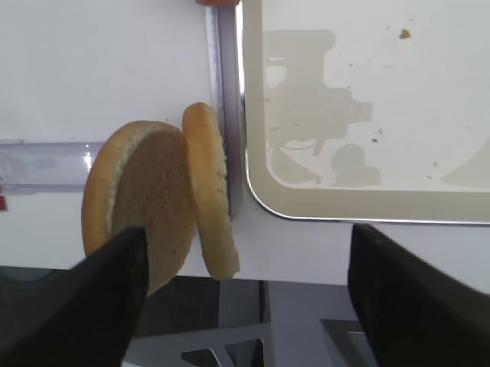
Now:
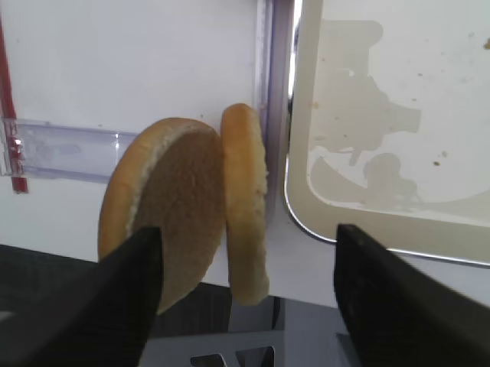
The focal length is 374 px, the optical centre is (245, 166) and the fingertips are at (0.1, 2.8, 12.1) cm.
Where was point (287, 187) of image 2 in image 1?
[249, 174]
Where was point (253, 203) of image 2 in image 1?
[216, 183]
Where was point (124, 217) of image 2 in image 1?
[104, 208]
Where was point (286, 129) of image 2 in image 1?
[242, 123]
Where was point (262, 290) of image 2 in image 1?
[233, 262]
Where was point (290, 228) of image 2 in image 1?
[258, 214]
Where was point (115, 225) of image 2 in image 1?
[97, 216]
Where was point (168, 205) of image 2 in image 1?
[143, 198]
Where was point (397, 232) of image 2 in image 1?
[357, 205]
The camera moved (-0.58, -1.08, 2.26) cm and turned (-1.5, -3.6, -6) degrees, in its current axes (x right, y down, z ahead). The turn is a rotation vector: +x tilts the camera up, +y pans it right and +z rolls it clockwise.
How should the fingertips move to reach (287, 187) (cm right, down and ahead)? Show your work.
Match in image 1: (249, 174)
Lens distortion: small
Without the rotation = (249, 174) rotated by (1.5, 3.6, 6) degrees = (272, 166)
Parallax in y = 166 - 187 = -21 px
Pixels from centre = 166 - 166 = 0 px
Depth = (focal length * move down - pixels from centre * move ahead) / parallax = (374 * (-1.08) - 0 * 2.26) / (-21) = (-403.92 - 0) / (-21) = -403.92 / (-21) = 19.2 cm
Right of the camera = (x - centre x) * depth / focal length = (287 - 245) * 19.2 / 374 = 2.2 cm
Down from the camera = (y - centre y) * depth / focal length = (187 - 166) * 19.2 / 374 = 1.1 cm
From the fingertips = (right, down, depth) - fingertips = (2.2, 1.1, 19.2) - (0.1, 2.8, 12.1) = (2.1, -1.7, 7.1) cm
Between the fingers? no
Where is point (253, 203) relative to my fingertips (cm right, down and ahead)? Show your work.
Match in image 1: (216, 183)
Lens distortion: small
Without the rotation = (216, 183) rotated by (1.5, 3.6, 6) degrees = (238, 171)
Parallax in y = 171 - 203 = -32 px
Pixels from centre = 171 - 166 = 5 px
Depth = (focal length * move down - pixels from centre * move ahead) / parallax = (374 * (-1.08) - 5 * 2.26) / (-32) = (-403.92 - 11.3) / (-32) = -415.22 / (-32) = 13.0 cm
Right of the camera = (x - centre x) * depth / focal length = (253 - 245) * 13.0 / 374 = 0.3 cm
Down from the camera = (y - centre y) * depth / focal length = (203 - 166) * 13.0 / 374 = 1.3 cm
From the fingertips = (right, down, depth) - fingertips = (0.3, 1.3, 13.0) - (0.1, 2.8, 12.1) = (0.2, -1.5, 0.9) cm
Between the fingers? maybe
